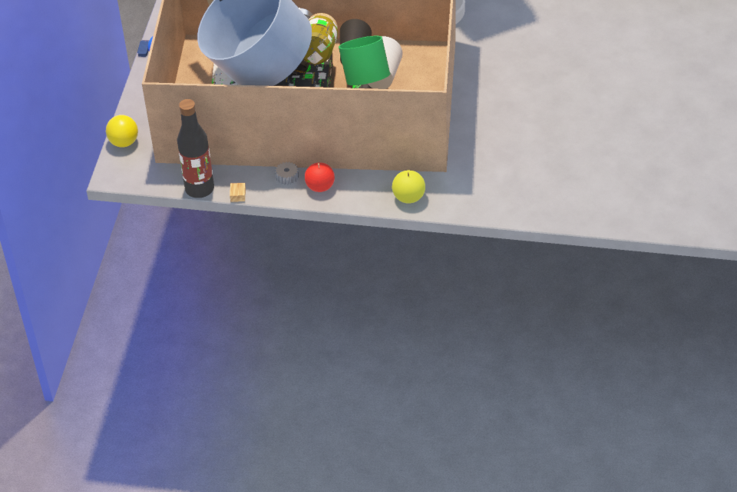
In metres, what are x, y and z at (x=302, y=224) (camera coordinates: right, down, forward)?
(-0.168, -0.056, 4.512)

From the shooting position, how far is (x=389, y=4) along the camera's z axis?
12.447 ft

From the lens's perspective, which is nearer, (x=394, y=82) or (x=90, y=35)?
(x=394, y=82)

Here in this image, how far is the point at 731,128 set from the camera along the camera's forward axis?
3.65m

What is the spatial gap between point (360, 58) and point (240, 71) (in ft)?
0.78

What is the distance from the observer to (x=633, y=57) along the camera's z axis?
380.9 centimetres

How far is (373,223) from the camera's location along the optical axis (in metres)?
3.53

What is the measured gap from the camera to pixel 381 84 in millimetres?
3623

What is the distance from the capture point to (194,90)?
3482mm

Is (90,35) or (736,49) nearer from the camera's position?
(736,49)

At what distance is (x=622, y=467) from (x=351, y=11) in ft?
3.88

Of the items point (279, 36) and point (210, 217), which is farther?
point (210, 217)

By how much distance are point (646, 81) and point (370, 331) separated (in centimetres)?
95.6

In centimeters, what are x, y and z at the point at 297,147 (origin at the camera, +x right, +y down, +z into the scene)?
(-14.4, -20.0, 357.7)

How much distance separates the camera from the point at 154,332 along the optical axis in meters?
4.29

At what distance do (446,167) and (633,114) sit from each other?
0.42 metres

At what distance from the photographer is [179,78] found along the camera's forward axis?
3.81 metres

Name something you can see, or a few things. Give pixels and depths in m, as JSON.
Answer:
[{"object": "jar", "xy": [322, 38], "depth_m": 3.564}, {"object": "plug", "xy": [143, 48], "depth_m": 3.866}]
